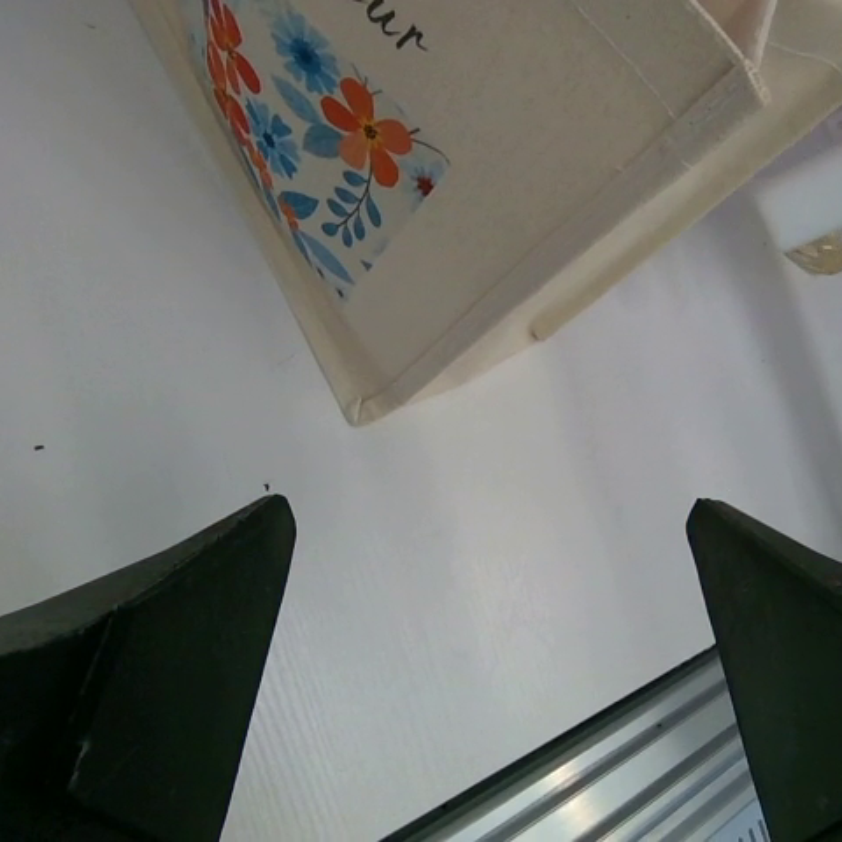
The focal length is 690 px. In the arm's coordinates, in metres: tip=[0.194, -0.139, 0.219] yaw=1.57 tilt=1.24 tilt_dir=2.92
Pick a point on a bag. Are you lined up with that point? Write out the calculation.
Bag: pixel (449, 167)
Spot straight below the gripper: (256, 583)
Gap right in the picture ≈ 0.012 m
Gap up in the picture ≈ 0.132 m
Picture right, in the arm's axes = (cos(yaw), sin(yaw)) = (cos(1.57), sin(1.57)) = (0.001, 1.000)
Picture up, in the arm's axes = (-sin(yaw), cos(yaw)) = (-1.000, 0.001)
Move = gap right · picture right + gap up · picture up = 0.012 · (0.001, 1.000) + 0.132 · (-1.000, 0.001) = (-0.132, 0.012) m
New position = tip + move = (0.194, -0.139) + (-0.132, 0.012) = (0.062, -0.127) m
Length of the move = √((-0.132)² + 0.012²) = 0.133 m
Lined up (within 0.02 m)? 0.133 ≥ 0.02, so no
